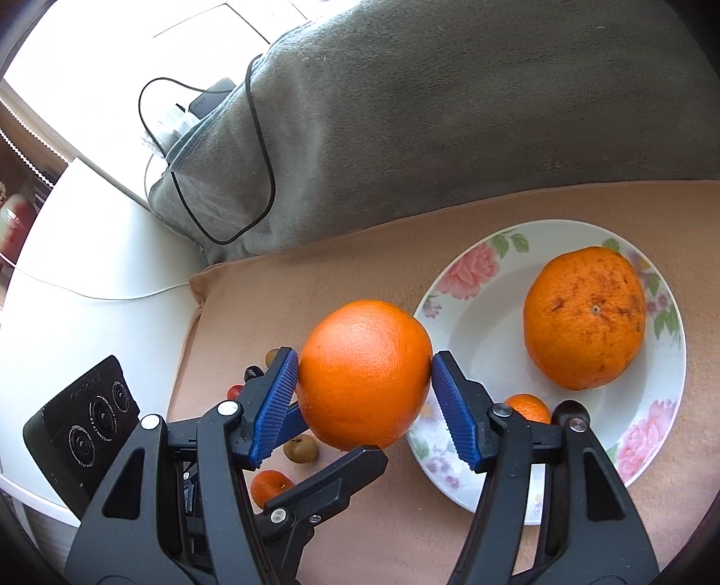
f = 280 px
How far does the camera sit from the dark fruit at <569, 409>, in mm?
From where the picture was taken, the dark fruit at <569, 409> is about 109 millimeters away.
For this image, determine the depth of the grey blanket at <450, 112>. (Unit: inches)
Looking through the camera, the grey blanket at <450, 112> is about 5.4 inches away.
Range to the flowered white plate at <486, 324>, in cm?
Relative to the camera, the flowered white plate at <486, 324> sits at a depth of 16.8 centimeters.
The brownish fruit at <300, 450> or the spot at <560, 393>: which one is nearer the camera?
Looking at the brownish fruit at <300, 450> and the spot at <560, 393>, what sits nearer the lens is the spot at <560, 393>.
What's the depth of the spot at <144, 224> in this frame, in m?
The spot at <144, 224> has a depth from the camera of 0.374 meters.
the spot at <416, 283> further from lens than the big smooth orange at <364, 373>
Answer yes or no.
yes
